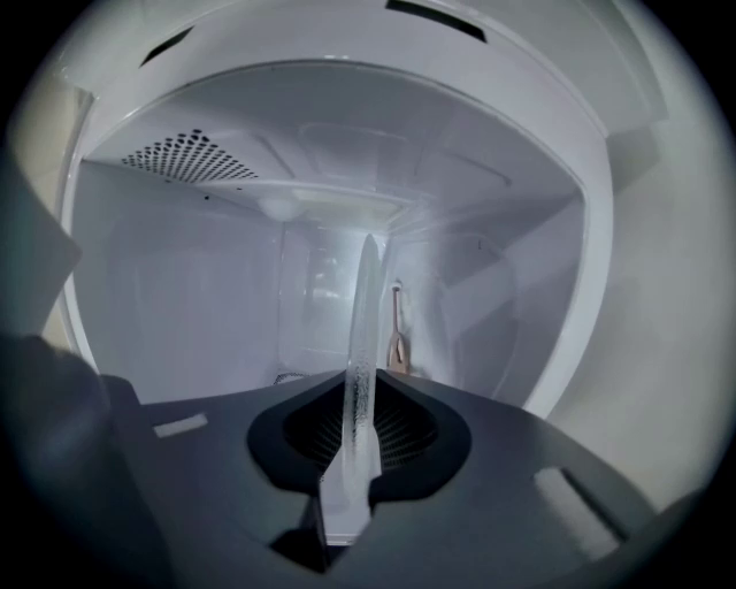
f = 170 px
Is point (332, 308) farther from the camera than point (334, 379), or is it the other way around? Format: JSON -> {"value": "point (332, 308)"}
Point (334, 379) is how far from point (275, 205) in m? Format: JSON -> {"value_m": 0.127}
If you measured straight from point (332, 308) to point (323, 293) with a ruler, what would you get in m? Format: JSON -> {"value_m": 0.033}
